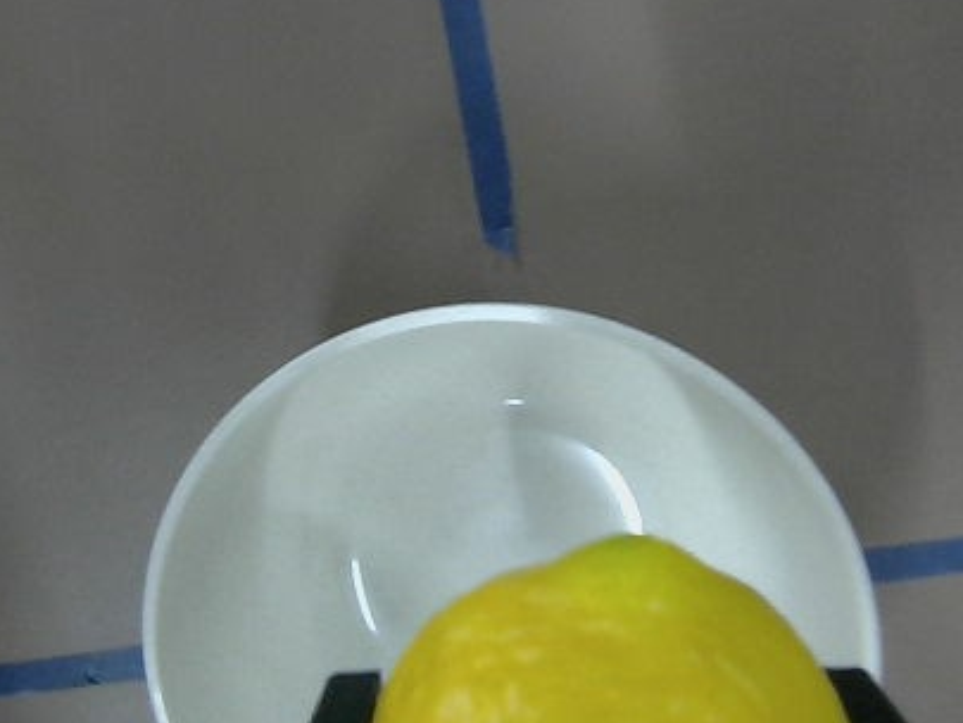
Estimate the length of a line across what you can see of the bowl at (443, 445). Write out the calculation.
Physical size ≈ 13.9 cm
Opposite edges: (146, 590), (809, 461)
Size in pixels = sqrt((809 - 146)^2 + (590 - 461)^2) = 675 px
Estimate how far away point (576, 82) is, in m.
0.272
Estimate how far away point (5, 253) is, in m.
0.295
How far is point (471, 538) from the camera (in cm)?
29.5
